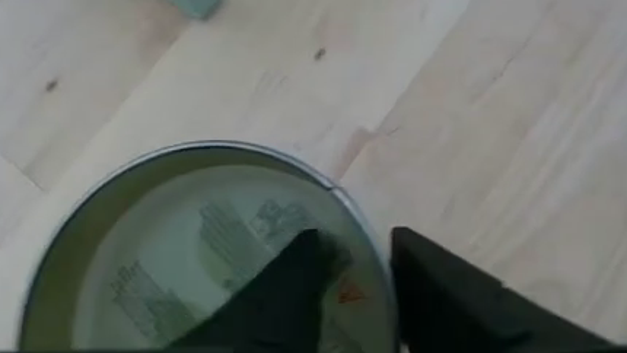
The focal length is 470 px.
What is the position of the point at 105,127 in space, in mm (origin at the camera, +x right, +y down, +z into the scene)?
(-88, -21, 197)

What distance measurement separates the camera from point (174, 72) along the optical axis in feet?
0.654

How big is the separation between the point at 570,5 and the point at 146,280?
7.48 inches

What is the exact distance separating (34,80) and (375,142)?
0.496 feet

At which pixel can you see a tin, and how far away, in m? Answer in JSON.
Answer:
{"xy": [207, 266], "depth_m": 0.116}

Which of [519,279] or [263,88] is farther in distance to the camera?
[263,88]

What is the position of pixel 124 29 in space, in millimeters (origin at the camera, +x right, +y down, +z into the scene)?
(-84, -65, 205)

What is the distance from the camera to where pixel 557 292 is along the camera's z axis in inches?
6.68

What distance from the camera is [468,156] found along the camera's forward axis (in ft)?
0.597

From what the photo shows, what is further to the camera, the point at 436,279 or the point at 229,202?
the point at 229,202

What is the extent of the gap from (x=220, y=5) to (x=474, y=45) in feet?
0.358

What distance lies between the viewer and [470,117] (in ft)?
0.607

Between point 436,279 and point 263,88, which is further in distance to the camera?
point 263,88

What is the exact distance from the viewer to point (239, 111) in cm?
19.3

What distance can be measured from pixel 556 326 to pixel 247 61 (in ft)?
0.532

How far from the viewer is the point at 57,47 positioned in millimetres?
206

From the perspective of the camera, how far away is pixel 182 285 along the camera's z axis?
0.384 feet

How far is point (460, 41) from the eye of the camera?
192 mm
